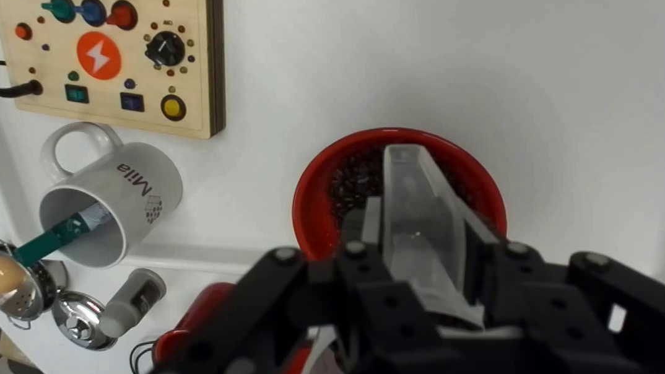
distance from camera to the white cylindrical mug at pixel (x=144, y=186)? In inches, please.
16.2 inches
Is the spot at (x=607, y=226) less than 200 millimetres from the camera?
no
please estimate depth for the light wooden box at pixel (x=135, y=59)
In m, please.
0.378 metres
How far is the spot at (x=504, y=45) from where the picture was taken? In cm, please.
34.7 centimetres
